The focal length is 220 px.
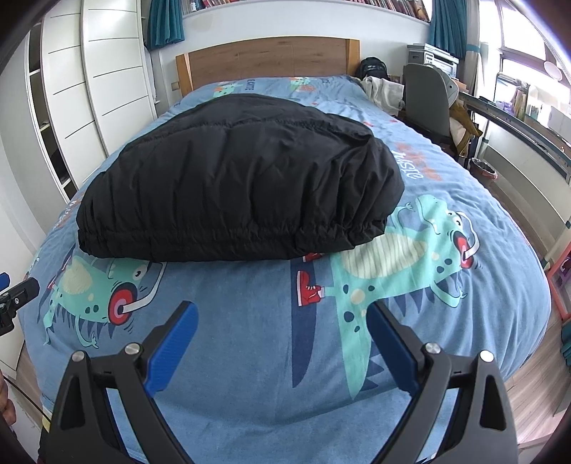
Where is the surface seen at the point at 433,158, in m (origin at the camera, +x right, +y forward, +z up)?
(0.451, 0.509, 0.243)

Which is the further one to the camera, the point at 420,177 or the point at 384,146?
the point at 420,177

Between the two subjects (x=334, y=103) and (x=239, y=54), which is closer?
(x=334, y=103)

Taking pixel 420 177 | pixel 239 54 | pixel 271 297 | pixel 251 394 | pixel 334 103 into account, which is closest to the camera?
pixel 251 394

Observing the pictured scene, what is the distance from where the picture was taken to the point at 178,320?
90 mm

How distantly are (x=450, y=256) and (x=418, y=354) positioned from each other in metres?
0.295

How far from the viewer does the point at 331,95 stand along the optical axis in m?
1.157

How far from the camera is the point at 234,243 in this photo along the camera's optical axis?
0.236 meters

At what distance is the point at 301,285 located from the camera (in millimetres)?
259

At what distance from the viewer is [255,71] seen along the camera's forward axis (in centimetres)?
143.1

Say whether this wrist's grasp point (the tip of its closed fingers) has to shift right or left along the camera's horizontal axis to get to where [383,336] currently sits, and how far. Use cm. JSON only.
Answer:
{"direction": "right", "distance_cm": 4.5}

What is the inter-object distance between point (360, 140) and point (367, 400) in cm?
32.7

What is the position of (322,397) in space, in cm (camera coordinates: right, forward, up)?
(4.3, 18.7, -16.8)

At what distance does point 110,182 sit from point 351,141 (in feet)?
1.165

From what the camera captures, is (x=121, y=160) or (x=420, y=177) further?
(x=420, y=177)

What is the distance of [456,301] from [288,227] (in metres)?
0.255

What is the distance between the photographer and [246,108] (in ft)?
1.069

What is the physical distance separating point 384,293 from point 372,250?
0.217ft

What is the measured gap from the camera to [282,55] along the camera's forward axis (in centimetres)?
132.8

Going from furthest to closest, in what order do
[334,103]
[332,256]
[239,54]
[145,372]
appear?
[239,54] > [334,103] > [332,256] > [145,372]

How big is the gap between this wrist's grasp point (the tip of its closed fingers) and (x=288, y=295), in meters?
0.125

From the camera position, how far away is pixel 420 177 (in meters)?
0.418

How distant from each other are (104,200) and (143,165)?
7.9 centimetres

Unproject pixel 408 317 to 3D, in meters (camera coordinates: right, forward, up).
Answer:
(0.152, 0.220, -0.092)

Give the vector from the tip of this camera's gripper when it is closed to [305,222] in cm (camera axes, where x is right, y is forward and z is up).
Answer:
(2.3, 9.8, 5.5)

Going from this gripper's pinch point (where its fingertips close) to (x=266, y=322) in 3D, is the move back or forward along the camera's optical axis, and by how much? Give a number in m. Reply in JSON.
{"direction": "forward", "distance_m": 0.103}

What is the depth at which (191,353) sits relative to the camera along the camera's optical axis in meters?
0.213
